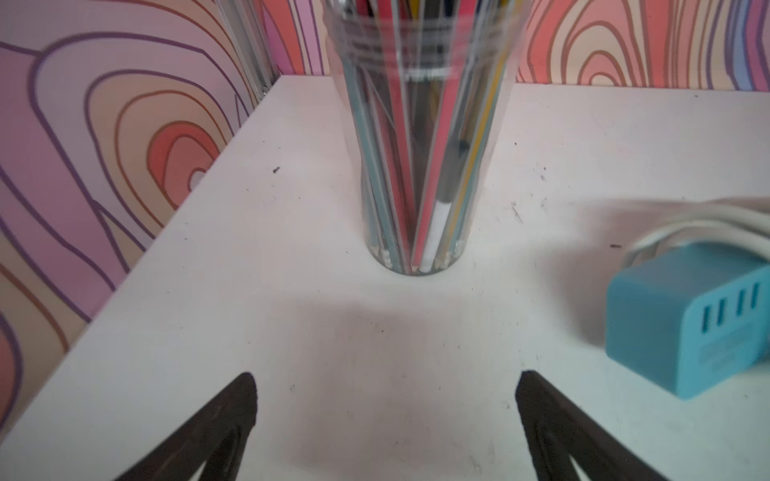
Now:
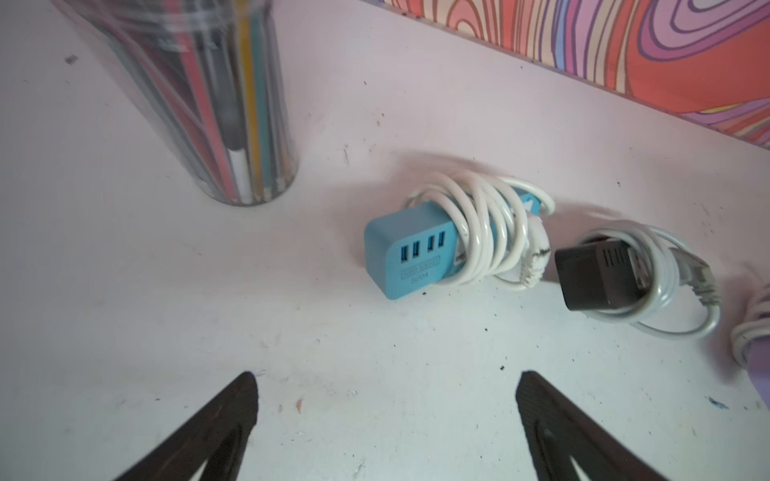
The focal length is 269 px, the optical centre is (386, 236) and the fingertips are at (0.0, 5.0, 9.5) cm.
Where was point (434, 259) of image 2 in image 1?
[743, 329]
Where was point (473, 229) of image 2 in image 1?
out of view
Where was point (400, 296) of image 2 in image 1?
[696, 392]
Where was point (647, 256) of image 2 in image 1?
out of view
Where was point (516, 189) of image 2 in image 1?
out of view
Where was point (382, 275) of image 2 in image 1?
[672, 357]
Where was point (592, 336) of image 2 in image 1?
out of view
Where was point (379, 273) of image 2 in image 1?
[662, 353]
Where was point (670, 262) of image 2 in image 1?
out of view
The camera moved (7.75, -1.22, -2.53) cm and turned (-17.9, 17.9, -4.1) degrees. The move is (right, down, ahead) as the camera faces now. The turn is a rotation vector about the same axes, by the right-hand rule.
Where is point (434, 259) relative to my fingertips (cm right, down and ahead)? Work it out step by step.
Same point in image 1: (743, 329)
Lens distortion: small
Corrected for the turn = (743, 329) rotated by (17.9, -17.9, 4.1) degrees = (562, 244)
Shift in x = 562 − 434 = 128 px
Pixels from centre = 562 − 386 = 176 px
Depth = (focal length × move right − pixels from centre × move ahead) / shift = (269 × 7.75 − 176 × (-2.53)) / 128 = (2084.75 − (-445.28)) / 128 = 2530.03 / 128 = 19.8 cm
Right of the camera ≈ 3.5 cm
Down from the camera ≈ 1.5 cm
Offset = (right, down, depth) − fingertips = (3.5, 1.5, 19.8) − (0.0, 5.0, 9.5) = (3.5, -3.5, 10.3) cm
Between the fingers? no
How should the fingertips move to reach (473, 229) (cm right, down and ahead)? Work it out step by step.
Same point in image 1: out of view, so can't triangulate
Depth ≈ 18.2 cm
Right of the camera = (x − centre x) × depth / focal length = (473 − 386) × 18.2 / 269 = 5.9 cm
Down from the camera = (y − centre y) × depth / focal length = (229 − 236) × 18.2 / 269 = -0.5 cm
Offset = (right, down, depth) − fingertips = (5.9, -0.5, 18.2) − (0.0, 5.0, 9.5) = (5.9, -5.5, 8.7) cm
Between the fingers? no
